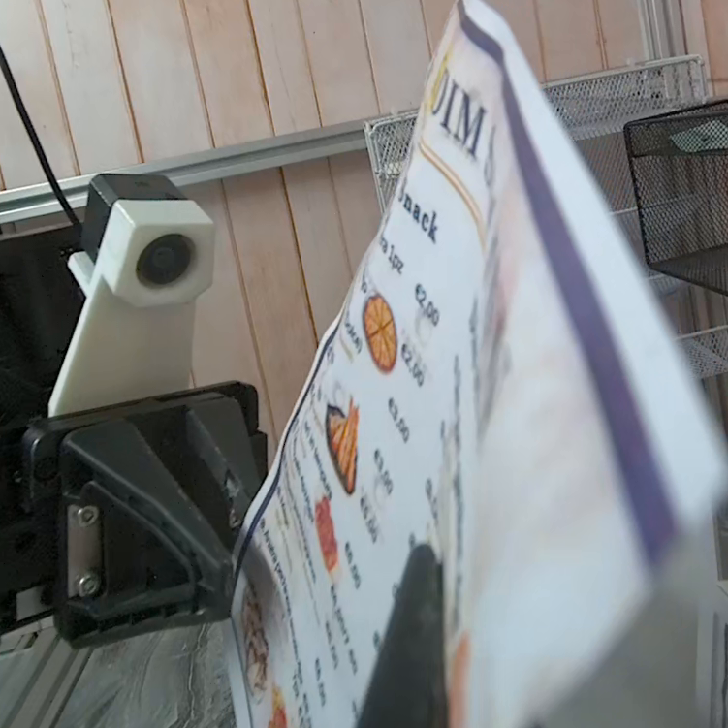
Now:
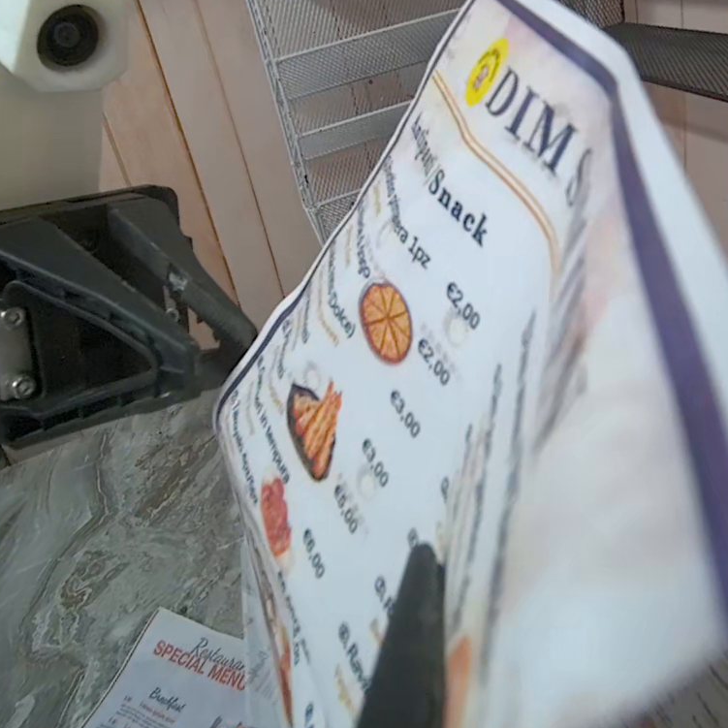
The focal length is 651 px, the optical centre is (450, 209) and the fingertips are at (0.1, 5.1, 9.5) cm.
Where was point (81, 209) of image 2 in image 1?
[163, 410]
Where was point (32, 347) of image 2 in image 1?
[101, 545]
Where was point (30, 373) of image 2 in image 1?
[97, 571]
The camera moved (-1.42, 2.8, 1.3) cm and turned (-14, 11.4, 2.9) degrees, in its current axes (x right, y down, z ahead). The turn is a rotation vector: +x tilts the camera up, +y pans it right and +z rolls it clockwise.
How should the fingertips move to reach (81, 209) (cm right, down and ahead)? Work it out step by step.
In image 1: (163, 410)
Lens distortion: small, but non-square pixels can throw off triangulation
Depth by eye ≈ 21.0 cm
Right of the camera = (x - centre x) * depth / focal length = (81 - 450) * 21.0 / 651 = -11.9 cm
Down from the camera = (y - centre y) * depth / focal length = (209 - 209) * 21.0 / 651 = 0.0 cm
Offset = (right, down, depth) - fingertips = (-11.9, 0.0, 21.0) - (0.1, 5.1, 9.5) = (-12.0, -5.1, 11.5) cm
Between the fingers? no
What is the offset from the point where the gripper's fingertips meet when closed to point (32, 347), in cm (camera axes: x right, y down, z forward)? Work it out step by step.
In image 1: (101, 545)
Lens distortion: small, but non-square pixels can throw off triangulation
Depth by eye ≈ 19.8 cm
Right of the camera ≈ -12.7 cm
Down from the camera ≈ 3.9 cm
Offset = (right, down, depth) - fingertips = (-12.7, 3.9, 19.8) - (0.1, 5.1, 9.5) = (-12.8, -1.2, 10.3) cm
Between the fingers? no
